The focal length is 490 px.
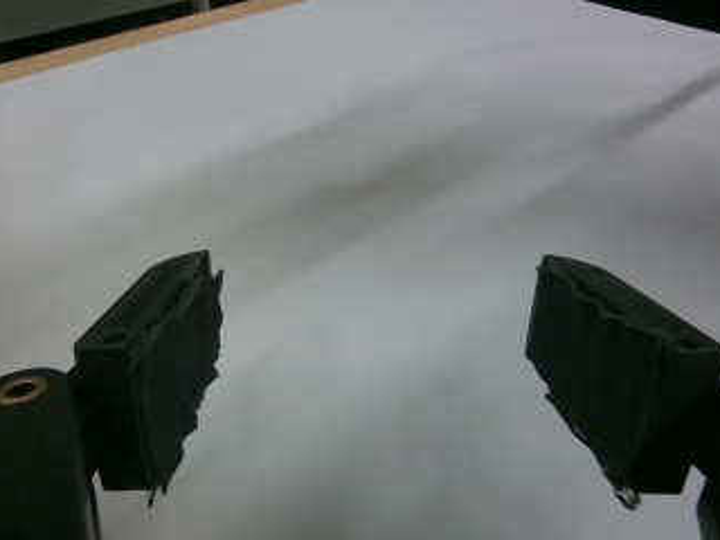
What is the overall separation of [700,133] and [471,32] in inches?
8.26

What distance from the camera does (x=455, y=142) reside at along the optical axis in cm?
30.9

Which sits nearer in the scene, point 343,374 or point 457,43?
point 343,374

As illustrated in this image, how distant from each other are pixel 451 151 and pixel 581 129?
0.306ft

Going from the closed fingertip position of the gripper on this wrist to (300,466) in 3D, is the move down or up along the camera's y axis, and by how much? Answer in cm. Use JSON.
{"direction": "down", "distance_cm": 5.8}

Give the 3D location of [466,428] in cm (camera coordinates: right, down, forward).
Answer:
(3.7, 5.6, 17.3)

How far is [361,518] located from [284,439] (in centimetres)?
3.6

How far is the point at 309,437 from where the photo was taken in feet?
0.551

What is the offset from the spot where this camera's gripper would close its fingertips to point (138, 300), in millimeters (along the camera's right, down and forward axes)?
(-39, -2, -35)

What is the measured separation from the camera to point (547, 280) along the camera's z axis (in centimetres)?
9.6

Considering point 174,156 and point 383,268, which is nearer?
point 383,268

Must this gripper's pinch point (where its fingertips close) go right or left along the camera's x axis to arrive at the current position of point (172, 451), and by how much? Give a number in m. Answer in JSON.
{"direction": "left", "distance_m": 0.032}

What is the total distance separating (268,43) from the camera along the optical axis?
16.39 inches

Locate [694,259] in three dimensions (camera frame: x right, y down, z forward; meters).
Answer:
(0.158, -0.005, 0.241)

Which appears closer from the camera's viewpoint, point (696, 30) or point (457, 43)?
point (457, 43)

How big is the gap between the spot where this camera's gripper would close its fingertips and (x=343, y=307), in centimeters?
9.7

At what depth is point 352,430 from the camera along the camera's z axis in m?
0.171

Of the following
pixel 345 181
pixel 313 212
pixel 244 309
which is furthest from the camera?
pixel 345 181

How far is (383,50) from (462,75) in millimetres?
74

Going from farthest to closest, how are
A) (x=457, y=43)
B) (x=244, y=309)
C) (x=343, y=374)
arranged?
(x=457, y=43)
(x=244, y=309)
(x=343, y=374)

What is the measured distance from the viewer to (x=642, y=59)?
411mm

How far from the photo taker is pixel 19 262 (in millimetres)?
221

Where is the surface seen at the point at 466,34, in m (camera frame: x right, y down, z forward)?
(0.094, -0.210, 0.441)

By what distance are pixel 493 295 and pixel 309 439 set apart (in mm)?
103

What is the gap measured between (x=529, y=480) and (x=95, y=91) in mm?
372

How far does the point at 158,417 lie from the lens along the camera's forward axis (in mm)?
72

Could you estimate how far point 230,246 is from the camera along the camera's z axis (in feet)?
0.771
